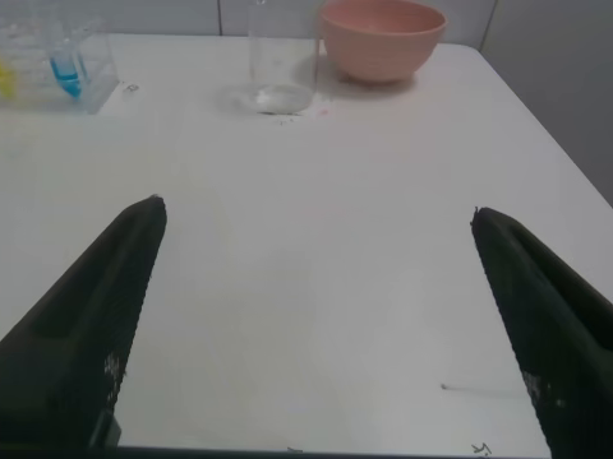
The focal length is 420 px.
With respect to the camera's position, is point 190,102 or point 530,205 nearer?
point 530,205

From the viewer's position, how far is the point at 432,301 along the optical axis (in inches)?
10.83

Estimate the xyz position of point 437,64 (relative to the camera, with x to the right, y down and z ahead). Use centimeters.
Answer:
(18.0, -22.9, 58.5)

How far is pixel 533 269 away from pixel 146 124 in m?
0.41

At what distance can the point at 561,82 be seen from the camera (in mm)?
695

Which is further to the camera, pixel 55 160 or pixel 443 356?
pixel 55 160

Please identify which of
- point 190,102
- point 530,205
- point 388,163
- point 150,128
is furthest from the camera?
point 190,102

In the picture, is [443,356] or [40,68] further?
[40,68]

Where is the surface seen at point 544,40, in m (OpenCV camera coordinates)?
(0.362, -0.288, 0.649)

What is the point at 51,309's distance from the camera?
7.7cm

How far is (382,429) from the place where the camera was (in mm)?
212

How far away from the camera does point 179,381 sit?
0.22 m

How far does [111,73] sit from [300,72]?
0.23 meters

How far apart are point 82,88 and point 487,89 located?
0.47 metres

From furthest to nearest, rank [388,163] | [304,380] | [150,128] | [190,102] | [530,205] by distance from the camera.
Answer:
[190,102] → [150,128] → [388,163] → [530,205] → [304,380]

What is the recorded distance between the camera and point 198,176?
0.36 metres

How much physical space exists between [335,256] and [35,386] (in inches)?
9.66

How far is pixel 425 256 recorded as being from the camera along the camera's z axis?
305 mm

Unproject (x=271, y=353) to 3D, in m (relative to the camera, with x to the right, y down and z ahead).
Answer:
(-0.021, 0.072, 0.239)

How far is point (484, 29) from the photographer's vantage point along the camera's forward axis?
0.64 meters

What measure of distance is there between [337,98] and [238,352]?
13.56 inches

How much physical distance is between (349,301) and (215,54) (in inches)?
17.69

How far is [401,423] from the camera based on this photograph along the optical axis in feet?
0.70
